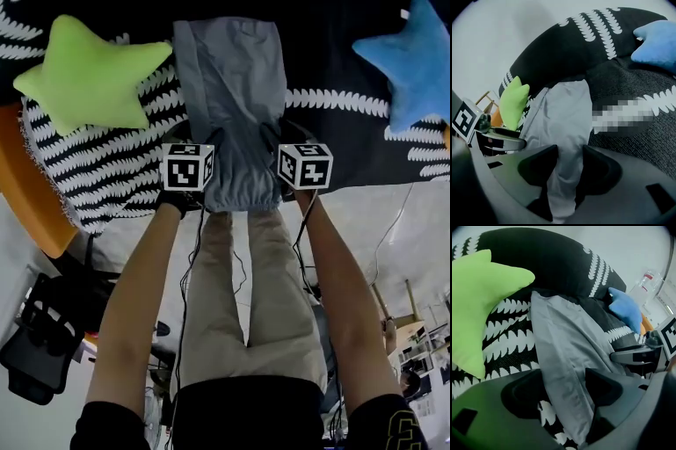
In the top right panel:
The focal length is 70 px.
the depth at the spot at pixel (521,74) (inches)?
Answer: 14.0 inches
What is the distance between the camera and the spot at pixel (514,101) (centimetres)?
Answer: 27.6 centimetres
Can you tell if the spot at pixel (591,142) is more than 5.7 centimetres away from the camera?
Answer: yes
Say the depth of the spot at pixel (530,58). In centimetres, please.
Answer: 29.2 centimetres
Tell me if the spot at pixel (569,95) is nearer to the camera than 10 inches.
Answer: yes
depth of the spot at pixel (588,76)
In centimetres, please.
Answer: 23.0 centimetres
